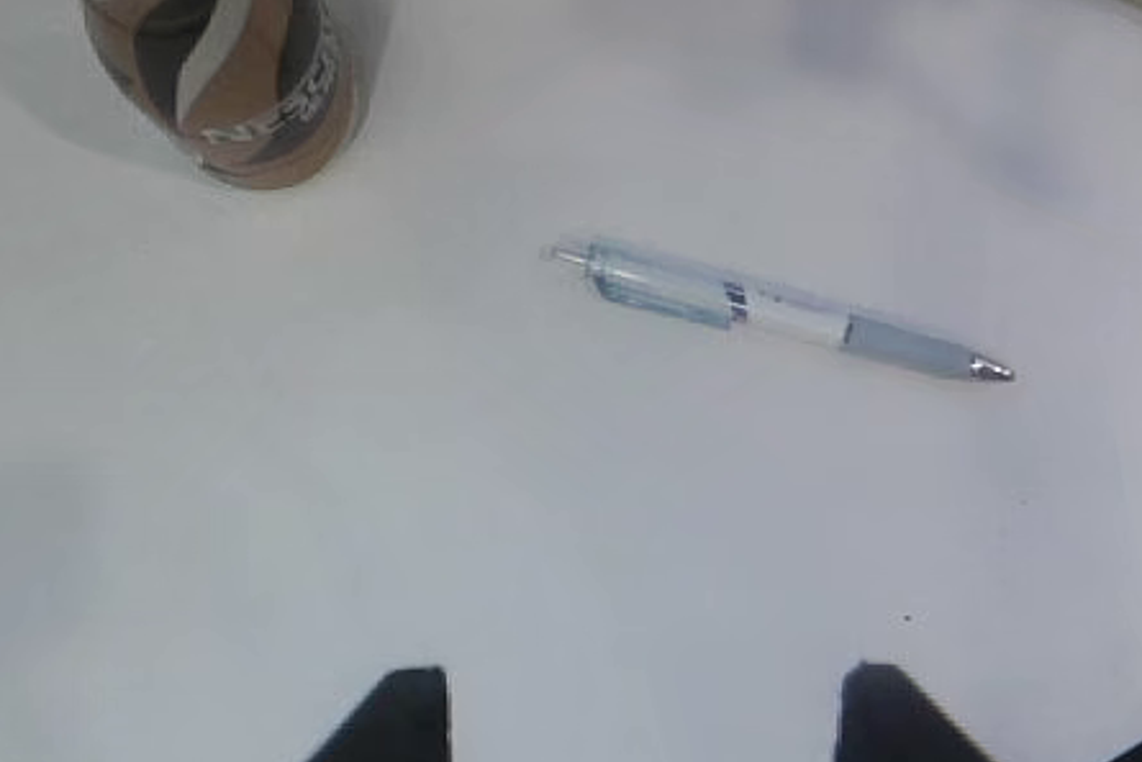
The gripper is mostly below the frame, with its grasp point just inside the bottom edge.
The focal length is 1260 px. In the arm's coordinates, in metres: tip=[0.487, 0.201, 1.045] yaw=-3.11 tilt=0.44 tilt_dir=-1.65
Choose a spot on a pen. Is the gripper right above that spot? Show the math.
Pen: at (630, 275)
Where the gripper would land: (587, 592)
Offset right in the image ≈ 0.013 m
Offset up in the image ≈ 0.099 m
Image right, in the arm's axes = (cos(yaw), sin(yaw)) = (cos(-3.11), sin(-3.11)) = (-1.000, -0.032)
Image up, in the arm's axes = (-sin(yaw), cos(yaw)) = (0.032, -1.000)
Move = offset right × image right + offset up × image up = 0.013 × (-1.000, -0.032) + 0.099 × (0.032, -1.000) = (-0.010, -0.099) m
Goal = tip + move = (0.487, 0.201) + (-0.010, -0.099) = (0.477, 0.102) m
Distance to move = √((-0.010)² + (-0.099)²) = 0.100 m
Lined up (within 0.02 m)? 0.100 ≥ 0.02, so no
